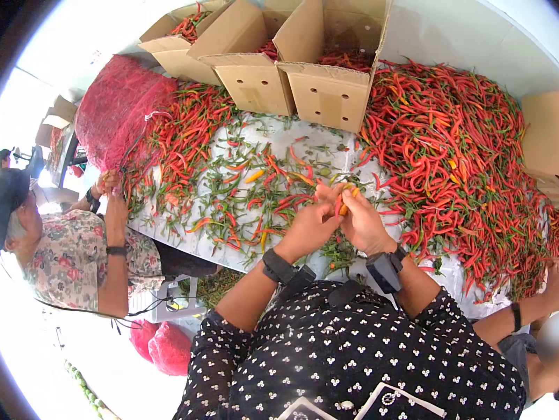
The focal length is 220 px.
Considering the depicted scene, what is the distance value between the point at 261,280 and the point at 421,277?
262 millimetres

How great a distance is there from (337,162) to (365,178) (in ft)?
0.246

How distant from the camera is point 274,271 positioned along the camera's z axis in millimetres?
318

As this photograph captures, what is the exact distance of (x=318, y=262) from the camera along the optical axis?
44.7 centimetres

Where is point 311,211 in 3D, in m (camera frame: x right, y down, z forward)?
(0.051, 0.003, 0.341)

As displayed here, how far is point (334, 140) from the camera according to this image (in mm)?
484

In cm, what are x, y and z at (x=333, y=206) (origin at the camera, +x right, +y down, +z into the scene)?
(9.4, -0.7, 37.0)

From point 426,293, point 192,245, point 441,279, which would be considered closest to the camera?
point 426,293

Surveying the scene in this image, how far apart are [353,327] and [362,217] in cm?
17.6

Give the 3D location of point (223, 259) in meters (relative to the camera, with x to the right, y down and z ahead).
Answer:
(-0.138, 0.117, 0.500)

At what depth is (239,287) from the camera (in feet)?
1.041

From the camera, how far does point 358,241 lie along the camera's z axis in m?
0.339

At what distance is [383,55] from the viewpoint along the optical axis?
48.2 cm

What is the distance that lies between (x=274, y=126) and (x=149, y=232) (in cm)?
47.1

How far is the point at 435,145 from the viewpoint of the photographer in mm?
364

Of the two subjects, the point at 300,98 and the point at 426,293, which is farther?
the point at 300,98

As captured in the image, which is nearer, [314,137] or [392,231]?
[392,231]

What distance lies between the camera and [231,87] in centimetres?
43.1

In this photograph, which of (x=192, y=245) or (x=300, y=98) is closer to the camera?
(x=300, y=98)

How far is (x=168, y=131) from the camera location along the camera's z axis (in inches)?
22.31

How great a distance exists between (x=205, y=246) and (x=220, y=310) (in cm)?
24.4

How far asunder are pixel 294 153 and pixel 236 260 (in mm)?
284

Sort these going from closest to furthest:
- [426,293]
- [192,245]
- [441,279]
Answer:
[426,293], [441,279], [192,245]
